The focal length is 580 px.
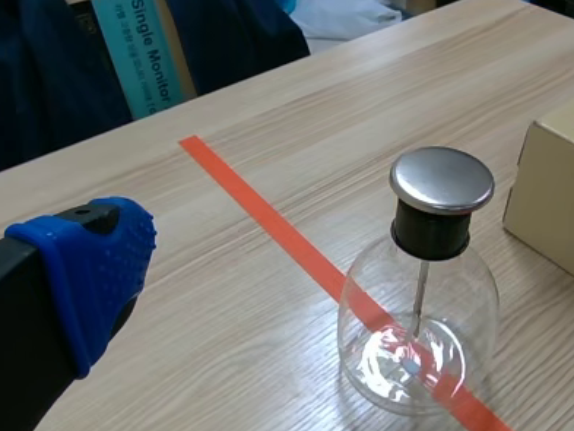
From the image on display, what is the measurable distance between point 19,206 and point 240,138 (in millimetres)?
202

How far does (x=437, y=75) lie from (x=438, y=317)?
400 mm

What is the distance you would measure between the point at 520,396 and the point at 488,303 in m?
0.081

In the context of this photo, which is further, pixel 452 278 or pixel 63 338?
pixel 452 278

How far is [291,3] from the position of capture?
7.241 ft

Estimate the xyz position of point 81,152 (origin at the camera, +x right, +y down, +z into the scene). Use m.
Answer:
(-0.195, -0.060, 0.562)

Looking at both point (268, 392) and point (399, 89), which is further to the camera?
point (399, 89)

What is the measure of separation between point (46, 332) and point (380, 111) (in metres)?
0.524

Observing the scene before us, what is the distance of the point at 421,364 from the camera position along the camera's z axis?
1.032 ft

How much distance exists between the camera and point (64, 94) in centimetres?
58.4

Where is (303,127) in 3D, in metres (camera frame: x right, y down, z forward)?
(0.016, -0.087, 0.567)

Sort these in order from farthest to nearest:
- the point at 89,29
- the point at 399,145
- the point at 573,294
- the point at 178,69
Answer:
the point at 178,69 > the point at 89,29 > the point at 399,145 > the point at 573,294

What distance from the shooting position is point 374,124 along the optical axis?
563 millimetres

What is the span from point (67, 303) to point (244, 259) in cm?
35.5

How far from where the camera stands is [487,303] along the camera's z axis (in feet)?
1.005

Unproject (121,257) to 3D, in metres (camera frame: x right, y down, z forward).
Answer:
(-0.028, 0.007, 0.102)

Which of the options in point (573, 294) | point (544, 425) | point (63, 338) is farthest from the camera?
point (573, 294)

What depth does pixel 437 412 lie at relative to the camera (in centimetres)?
34.2

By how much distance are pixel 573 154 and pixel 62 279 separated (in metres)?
0.356

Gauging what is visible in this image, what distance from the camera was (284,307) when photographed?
16.07 inches

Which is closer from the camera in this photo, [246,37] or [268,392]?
[268,392]

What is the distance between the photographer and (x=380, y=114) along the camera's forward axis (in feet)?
1.888

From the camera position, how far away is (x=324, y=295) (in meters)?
0.413
